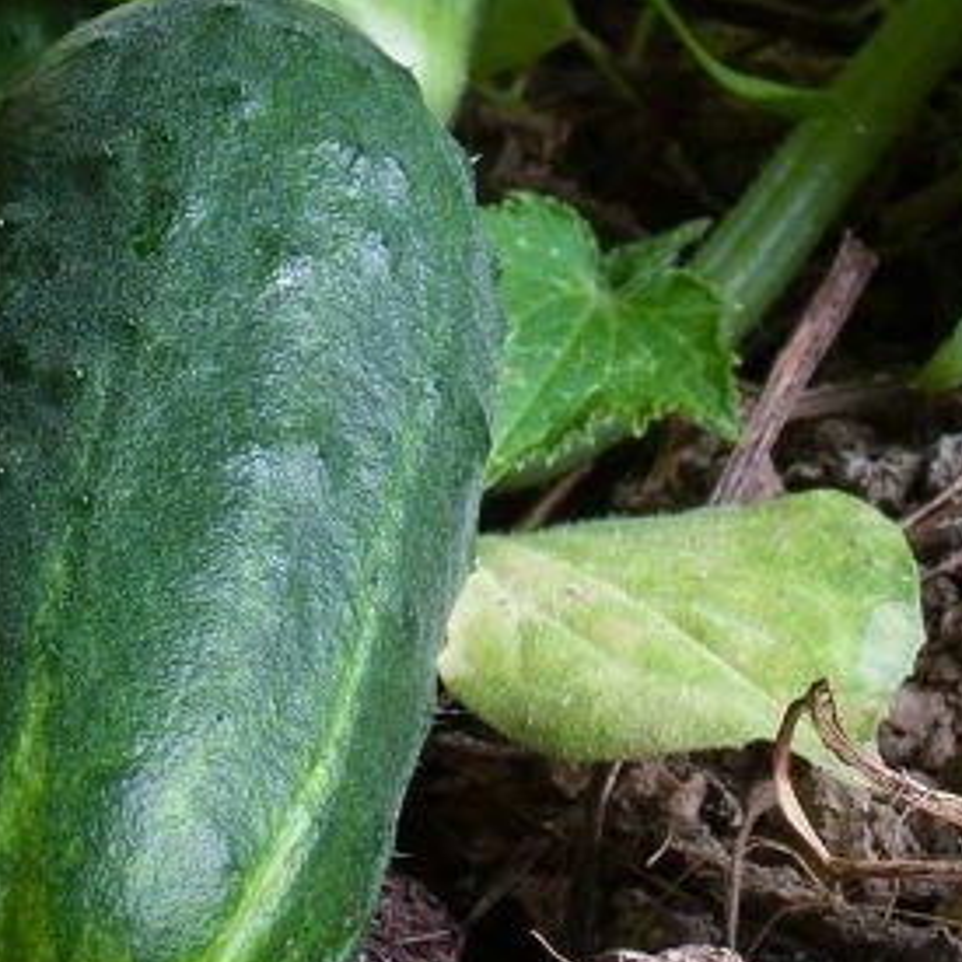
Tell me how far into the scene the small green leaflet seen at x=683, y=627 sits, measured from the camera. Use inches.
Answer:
~19.8 in
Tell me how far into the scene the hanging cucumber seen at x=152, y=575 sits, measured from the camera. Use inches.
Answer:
~17.9 in
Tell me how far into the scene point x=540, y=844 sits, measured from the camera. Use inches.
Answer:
~20.2 in
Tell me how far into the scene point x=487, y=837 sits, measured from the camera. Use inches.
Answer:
~20.3 in
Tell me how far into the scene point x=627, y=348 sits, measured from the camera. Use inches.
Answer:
~20.6 in
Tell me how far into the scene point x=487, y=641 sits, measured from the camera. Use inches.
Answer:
~19.8 in
